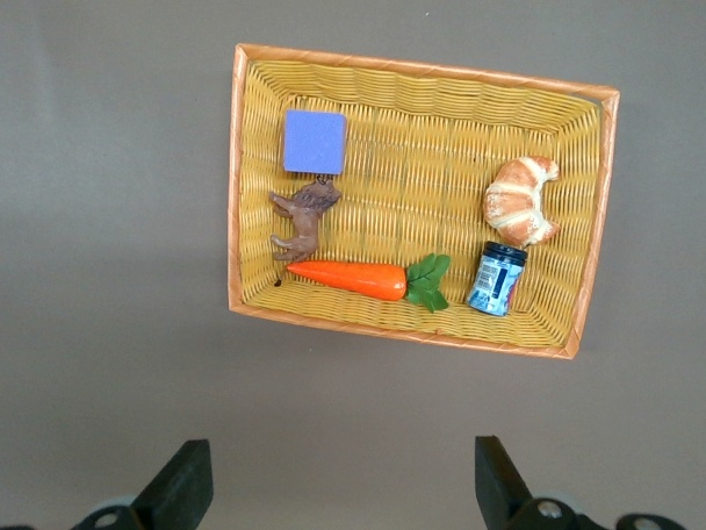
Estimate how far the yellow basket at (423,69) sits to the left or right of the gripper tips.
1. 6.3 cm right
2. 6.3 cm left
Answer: 1
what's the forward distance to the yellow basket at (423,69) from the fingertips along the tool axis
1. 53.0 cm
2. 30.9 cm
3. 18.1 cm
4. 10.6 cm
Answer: 2
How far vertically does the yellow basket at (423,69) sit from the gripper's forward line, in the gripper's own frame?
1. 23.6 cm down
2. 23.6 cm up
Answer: 2
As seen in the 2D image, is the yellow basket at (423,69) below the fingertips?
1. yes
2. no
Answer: 2
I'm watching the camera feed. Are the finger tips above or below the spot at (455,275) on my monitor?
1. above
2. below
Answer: 2
